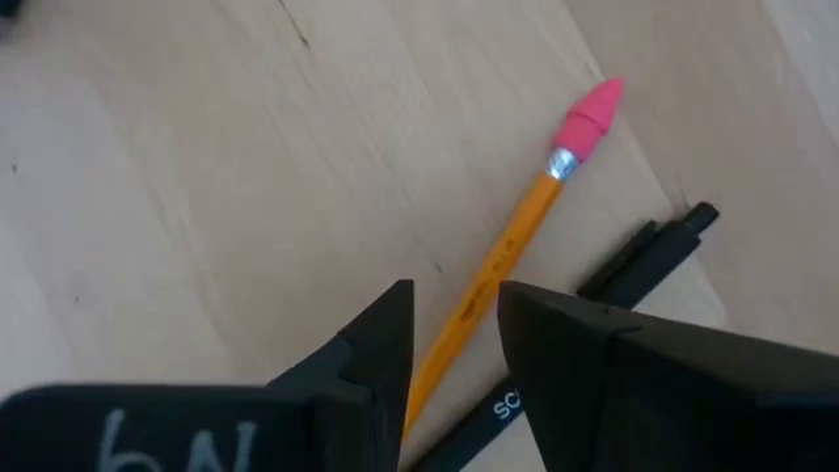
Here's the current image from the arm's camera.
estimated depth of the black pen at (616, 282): 4.6 in
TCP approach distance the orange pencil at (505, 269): 0.5 in
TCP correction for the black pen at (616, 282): right: 1.8 in and up: 0.1 in
